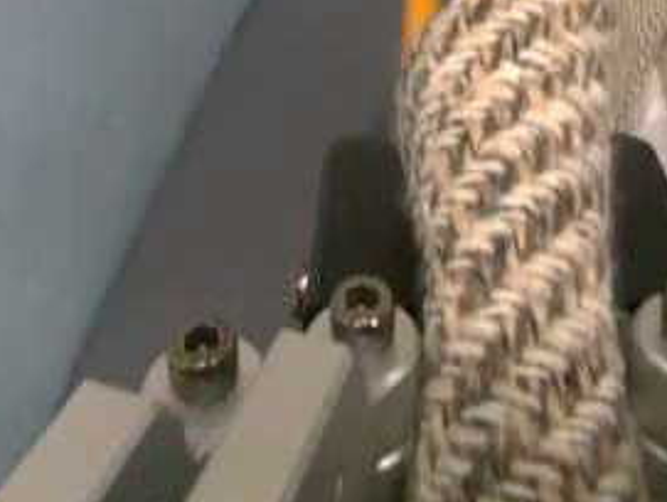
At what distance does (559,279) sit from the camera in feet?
0.313

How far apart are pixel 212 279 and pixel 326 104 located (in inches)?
5.57

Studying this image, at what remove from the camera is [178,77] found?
66.3cm

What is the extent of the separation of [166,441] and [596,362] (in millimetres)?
49

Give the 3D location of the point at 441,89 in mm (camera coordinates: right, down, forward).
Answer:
(15, -16, 105)

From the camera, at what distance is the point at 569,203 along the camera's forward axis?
98 millimetres

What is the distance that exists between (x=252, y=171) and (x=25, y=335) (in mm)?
184

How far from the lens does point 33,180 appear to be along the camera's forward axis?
55.1 cm

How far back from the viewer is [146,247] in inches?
24.81

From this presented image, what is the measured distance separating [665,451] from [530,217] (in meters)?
0.026

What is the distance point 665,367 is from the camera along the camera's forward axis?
0.299 ft

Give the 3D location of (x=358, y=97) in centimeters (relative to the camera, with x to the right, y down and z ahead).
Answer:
(2.1, -9.5, 64.5)

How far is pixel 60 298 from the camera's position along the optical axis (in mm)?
587

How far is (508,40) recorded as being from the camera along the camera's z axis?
103 mm

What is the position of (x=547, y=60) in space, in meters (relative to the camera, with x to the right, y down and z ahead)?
(0.028, -0.019, 0.103)

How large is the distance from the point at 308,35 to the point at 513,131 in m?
0.603

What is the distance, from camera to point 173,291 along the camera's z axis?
602 mm
